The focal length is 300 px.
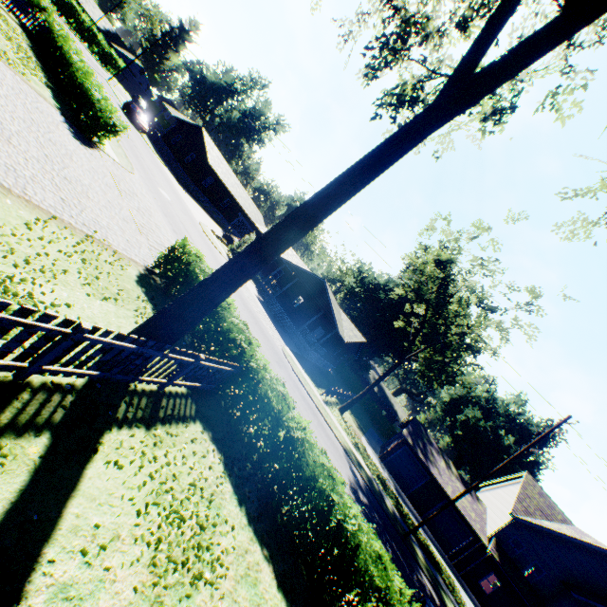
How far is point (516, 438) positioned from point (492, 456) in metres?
5.89

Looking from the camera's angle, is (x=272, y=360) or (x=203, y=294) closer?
(x=203, y=294)

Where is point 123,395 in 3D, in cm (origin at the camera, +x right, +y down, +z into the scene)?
(-360, 183, 607)

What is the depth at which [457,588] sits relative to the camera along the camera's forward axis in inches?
859

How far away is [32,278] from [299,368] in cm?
2000

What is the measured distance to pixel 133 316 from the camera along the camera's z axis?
8.34 metres

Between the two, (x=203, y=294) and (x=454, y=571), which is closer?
(x=203, y=294)

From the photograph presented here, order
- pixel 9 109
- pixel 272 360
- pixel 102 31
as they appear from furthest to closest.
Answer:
1. pixel 102 31
2. pixel 272 360
3. pixel 9 109

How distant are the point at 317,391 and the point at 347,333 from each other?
1331 centimetres

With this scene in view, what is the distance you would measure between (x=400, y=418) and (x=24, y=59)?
66.0m

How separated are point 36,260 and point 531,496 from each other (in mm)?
40919

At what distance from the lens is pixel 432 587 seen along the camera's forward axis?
16.5 m

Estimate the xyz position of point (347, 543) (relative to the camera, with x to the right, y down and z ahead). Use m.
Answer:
(1.05, 5.71, 7.21)

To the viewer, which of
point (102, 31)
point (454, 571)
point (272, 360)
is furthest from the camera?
point (102, 31)

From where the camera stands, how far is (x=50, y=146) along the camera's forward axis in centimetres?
1103

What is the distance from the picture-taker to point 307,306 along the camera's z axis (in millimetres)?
38250

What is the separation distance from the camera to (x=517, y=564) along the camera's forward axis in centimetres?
2583

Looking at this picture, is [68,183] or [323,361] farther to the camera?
[323,361]

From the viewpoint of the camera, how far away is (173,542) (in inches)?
193

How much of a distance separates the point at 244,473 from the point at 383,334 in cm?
4625

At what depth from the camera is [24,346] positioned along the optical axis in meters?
4.86

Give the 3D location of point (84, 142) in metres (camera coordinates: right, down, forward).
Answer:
(-10.72, -7.88, 14.88)

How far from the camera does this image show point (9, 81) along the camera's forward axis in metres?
11.7
